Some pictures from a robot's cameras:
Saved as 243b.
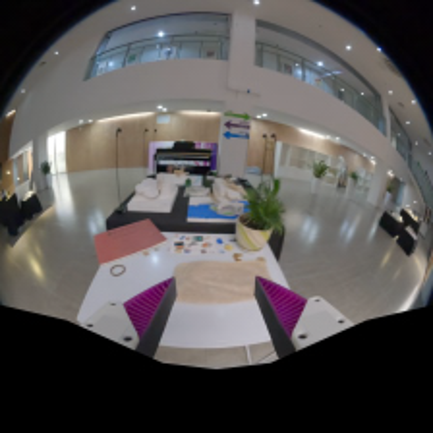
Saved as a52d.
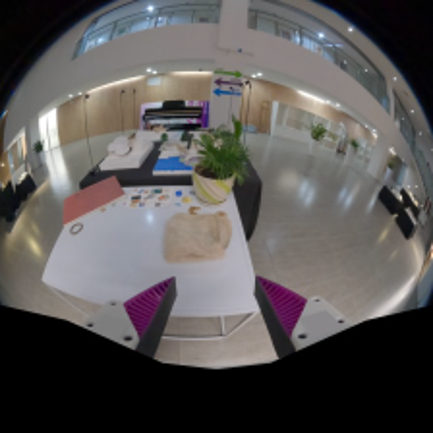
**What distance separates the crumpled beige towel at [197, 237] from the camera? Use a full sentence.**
The distance from the camera to the crumpled beige towel at [197, 237] is 0.57 metres.

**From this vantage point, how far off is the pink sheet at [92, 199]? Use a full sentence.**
The pink sheet at [92, 199] is at a depth of 0.68 metres.

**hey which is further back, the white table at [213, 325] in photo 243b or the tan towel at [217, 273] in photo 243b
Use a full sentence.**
Comparing how far the white table at [213, 325] in photo 243b and the tan towel at [217, 273] in photo 243b are from the camera, the farther is the tan towel.

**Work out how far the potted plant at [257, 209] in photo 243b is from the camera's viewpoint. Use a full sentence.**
The estimated depth of the potted plant at [257, 209] in photo 243b from the camera is 0.72 metres.

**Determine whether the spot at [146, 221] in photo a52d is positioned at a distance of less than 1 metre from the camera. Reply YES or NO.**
YES.

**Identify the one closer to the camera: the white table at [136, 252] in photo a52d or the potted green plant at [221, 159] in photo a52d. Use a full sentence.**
Of the two, the white table at [136, 252] in photo a52d and the potted green plant at [221, 159] in photo a52d, the one nearest the camera is the white table.

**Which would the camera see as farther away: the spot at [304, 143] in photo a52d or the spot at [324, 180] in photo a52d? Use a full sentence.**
Of the spot at [304, 143] in photo a52d and the spot at [324, 180] in photo a52d, the one farther from the camera is the spot at [304, 143] in photo a52d.

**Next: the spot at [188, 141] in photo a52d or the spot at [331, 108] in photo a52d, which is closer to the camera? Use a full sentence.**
When the spot at [188, 141] in photo a52d and the spot at [331, 108] in photo a52d are compared by distance to the camera, the closer is the spot at [188, 141] in photo a52d.

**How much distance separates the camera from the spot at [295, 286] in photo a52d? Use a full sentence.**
The distance from the camera to the spot at [295, 286] in photo a52d comes out to 1.31 metres.

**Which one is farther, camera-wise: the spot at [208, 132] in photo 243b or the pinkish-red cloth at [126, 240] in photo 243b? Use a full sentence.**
Between the spot at [208, 132] in photo 243b and the pinkish-red cloth at [126, 240] in photo 243b, the more distant from the lens is the spot at [208, 132] in photo 243b.

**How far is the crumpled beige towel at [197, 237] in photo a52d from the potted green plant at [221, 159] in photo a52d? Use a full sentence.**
The straight-line distance between the crumpled beige towel at [197, 237] in photo a52d and the potted green plant at [221, 159] in photo a52d is 0.29 metres.

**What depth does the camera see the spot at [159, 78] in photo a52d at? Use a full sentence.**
The photo places the spot at [159, 78] in photo a52d at a depth of 3.79 metres.

